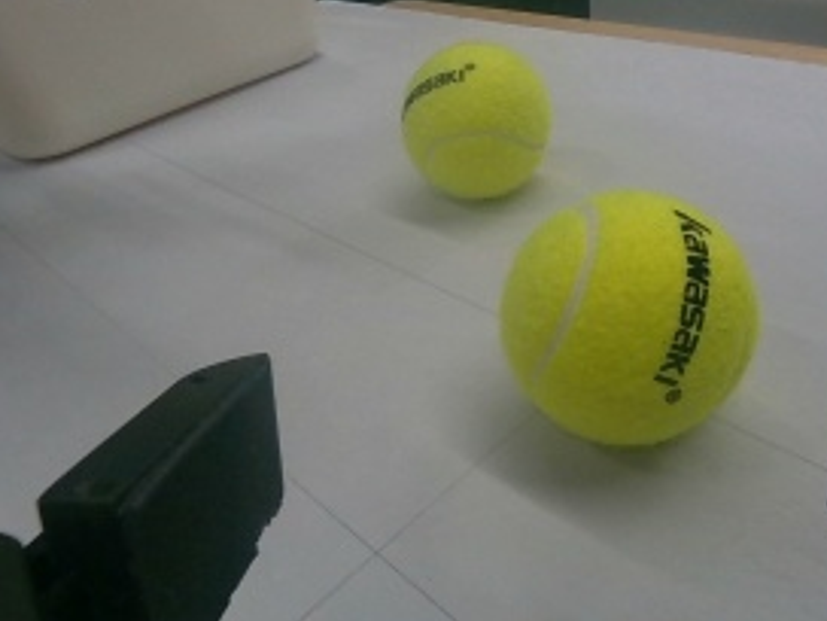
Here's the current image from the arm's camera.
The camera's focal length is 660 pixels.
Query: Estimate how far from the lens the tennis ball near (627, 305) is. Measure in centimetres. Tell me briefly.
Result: 15 cm from the camera.
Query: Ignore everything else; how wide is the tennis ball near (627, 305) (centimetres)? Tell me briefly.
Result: About 6 cm across.
